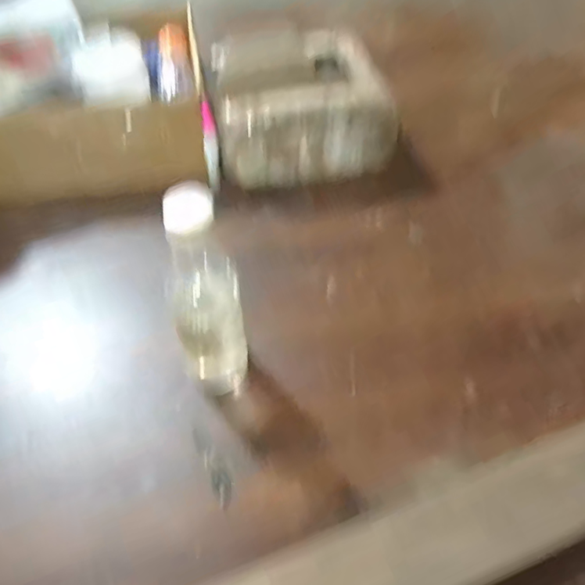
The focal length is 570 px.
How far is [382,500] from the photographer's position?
0.495 m

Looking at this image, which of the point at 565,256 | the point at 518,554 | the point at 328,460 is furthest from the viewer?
the point at 565,256

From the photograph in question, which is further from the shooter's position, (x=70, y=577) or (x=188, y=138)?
(x=188, y=138)

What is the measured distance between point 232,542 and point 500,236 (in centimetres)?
46.8

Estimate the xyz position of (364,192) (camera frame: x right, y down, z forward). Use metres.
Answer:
(0.097, -0.134, 0.764)

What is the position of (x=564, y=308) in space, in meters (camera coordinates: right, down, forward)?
(0.308, 0.018, 0.647)

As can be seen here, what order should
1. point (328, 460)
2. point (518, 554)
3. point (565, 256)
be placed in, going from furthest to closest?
1. point (565, 256)
2. point (328, 460)
3. point (518, 554)

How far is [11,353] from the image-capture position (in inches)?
23.35

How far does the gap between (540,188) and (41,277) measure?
626 millimetres

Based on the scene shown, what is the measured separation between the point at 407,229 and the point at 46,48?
516 millimetres

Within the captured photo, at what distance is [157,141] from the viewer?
0.740 m

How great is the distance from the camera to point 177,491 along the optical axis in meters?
0.503

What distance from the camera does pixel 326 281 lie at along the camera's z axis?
65.7 cm

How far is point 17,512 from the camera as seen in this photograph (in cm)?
49.7

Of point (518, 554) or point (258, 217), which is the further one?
point (258, 217)

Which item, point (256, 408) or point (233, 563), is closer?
point (233, 563)

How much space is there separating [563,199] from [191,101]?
49.3 centimetres

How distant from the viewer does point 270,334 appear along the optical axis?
23.97 inches

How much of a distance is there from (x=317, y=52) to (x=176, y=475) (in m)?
0.541

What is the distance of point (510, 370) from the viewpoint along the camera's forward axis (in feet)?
1.922

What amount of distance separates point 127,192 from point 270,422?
1.309 feet

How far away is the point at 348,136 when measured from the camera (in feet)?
2.395

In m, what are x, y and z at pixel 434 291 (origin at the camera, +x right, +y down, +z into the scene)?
(0.161, -0.001, 0.648)
